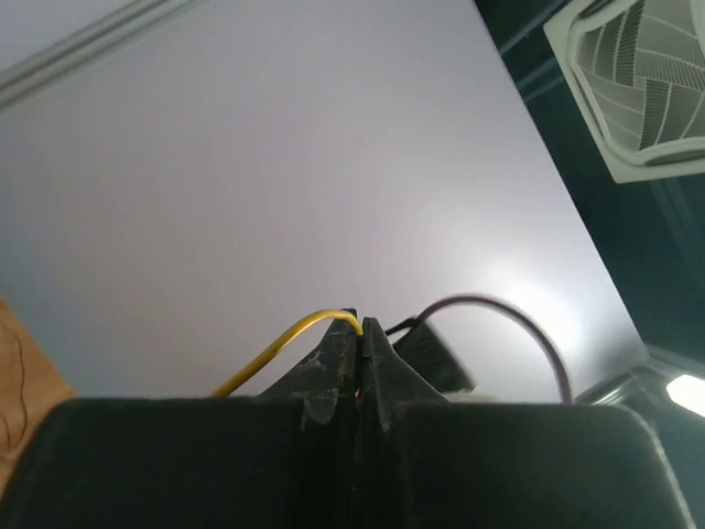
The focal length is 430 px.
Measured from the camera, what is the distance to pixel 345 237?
2.604ft

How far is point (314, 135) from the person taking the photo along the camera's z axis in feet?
2.52

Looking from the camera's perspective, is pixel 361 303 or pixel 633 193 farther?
pixel 633 193

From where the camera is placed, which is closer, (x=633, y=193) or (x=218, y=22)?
(x=218, y=22)

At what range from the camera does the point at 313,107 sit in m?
0.76

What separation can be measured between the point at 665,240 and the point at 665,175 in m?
0.69

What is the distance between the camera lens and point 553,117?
265.2 cm

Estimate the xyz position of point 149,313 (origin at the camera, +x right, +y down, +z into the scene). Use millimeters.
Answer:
(-370, 79, 754)

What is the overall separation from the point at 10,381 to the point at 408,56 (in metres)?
0.81

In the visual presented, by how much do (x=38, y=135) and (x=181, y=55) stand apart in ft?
0.88

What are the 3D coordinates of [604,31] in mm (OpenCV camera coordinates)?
(1079, -1044, 1871)

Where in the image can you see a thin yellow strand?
[274, 346]

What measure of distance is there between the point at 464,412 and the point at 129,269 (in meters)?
0.82

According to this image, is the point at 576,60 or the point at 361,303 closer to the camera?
the point at 361,303

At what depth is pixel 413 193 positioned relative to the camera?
0.80 meters

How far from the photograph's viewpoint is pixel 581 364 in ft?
2.93

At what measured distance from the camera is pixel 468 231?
827 mm

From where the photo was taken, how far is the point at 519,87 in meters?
2.80
